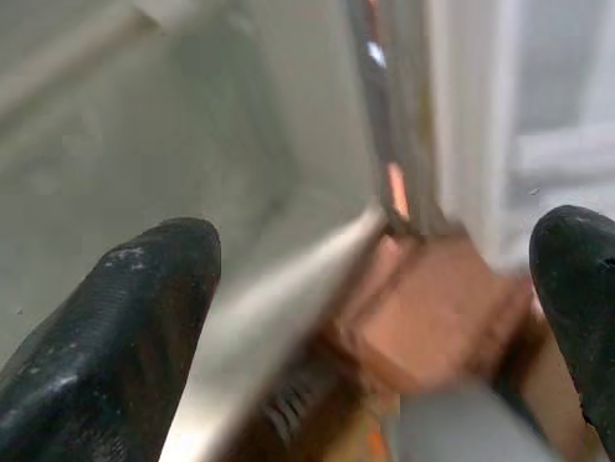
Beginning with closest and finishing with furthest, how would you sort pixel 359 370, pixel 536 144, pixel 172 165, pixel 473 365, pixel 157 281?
pixel 157 281 < pixel 536 144 < pixel 172 165 < pixel 473 365 < pixel 359 370

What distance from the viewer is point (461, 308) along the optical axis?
458 mm

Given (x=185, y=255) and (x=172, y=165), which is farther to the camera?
(x=172, y=165)

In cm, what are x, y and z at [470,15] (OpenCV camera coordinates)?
(8.9, -11.8, 26.6)

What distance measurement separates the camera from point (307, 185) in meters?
0.490

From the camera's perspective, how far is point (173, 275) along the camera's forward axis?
0.076 metres

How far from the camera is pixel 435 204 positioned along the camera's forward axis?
1.444ft

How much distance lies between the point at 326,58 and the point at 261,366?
239 millimetres

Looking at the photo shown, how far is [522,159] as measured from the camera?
0.958 ft

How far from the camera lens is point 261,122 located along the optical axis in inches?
16.80

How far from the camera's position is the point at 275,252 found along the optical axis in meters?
0.457

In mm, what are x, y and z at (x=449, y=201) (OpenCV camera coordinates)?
(120, -24, 420)

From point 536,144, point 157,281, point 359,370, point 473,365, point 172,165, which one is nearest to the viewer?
point 157,281

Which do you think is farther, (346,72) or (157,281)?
(346,72)

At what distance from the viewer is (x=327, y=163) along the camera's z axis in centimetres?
46.8

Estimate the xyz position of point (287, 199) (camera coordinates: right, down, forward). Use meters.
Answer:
(-0.018, -0.030, 0.488)

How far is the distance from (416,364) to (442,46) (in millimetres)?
265

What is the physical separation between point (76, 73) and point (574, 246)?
0.274 m

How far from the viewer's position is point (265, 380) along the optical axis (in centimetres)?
39.7

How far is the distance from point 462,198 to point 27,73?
297 millimetres

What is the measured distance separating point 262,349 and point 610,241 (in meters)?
0.352

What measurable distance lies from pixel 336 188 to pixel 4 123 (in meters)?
0.282

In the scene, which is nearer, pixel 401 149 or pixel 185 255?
pixel 185 255
